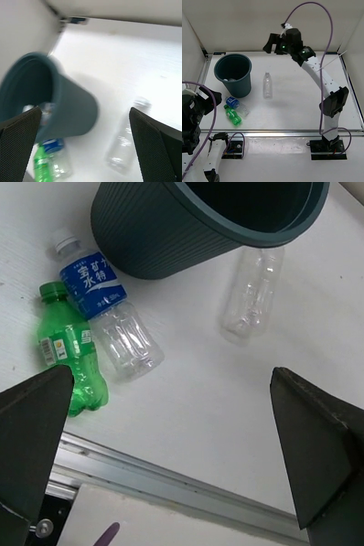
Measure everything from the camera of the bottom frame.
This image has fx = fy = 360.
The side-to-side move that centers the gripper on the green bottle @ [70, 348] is 12.3 centimeters left.
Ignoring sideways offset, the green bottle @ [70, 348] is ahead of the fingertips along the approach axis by 16.3 centimeters.
